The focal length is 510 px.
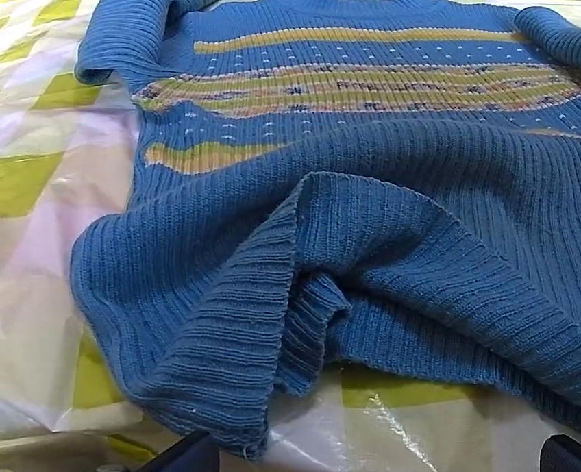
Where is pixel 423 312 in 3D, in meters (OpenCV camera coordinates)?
(0.049, 0.028, 0.181)

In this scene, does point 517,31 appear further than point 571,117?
Yes

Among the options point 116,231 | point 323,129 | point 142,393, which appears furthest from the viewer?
point 323,129

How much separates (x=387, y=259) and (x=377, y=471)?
81mm

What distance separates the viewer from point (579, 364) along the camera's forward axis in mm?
149

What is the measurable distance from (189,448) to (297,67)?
0.295 metres

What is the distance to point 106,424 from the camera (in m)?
0.178

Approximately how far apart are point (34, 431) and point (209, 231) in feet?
0.357

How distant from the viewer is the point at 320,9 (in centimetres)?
42.5

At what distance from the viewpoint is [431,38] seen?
0.396 meters

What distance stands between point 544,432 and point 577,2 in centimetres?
50.9

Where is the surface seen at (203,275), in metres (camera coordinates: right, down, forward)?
(-0.035, 0.015, 0.205)

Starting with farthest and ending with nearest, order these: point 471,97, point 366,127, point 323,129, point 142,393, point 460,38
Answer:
1. point 460,38
2. point 471,97
3. point 323,129
4. point 366,127
5. point 142,393

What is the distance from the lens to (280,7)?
428 mm

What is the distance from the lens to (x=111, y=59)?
311 mm

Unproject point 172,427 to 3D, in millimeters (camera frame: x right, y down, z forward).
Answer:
(-42, 63, 163)

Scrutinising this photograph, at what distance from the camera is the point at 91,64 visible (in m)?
0.312

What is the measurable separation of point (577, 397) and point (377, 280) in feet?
0.282

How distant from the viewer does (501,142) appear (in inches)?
9.54

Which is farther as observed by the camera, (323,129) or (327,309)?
(323,129)

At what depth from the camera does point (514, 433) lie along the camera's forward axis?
0.546ft

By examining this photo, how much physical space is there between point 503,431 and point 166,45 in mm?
366
